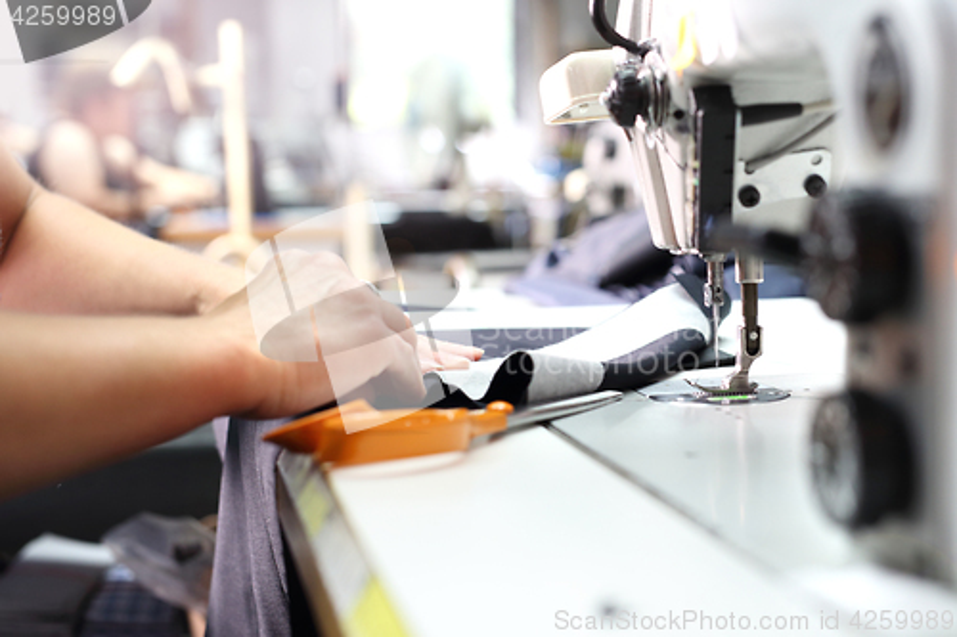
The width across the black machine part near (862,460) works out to 0.06m.
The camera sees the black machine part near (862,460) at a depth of 0.43m.
